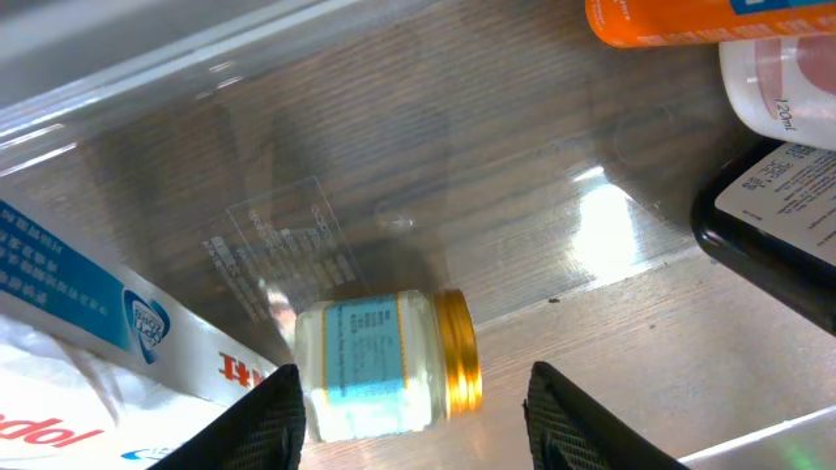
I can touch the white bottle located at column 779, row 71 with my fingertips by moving 9.4 centimeters right, 6.3 centimeters up and 4.5 centimeters forward.
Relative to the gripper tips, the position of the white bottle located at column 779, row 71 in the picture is higher.
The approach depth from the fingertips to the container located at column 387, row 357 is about 2.0 centimeters.
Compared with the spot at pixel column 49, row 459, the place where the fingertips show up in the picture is higher.
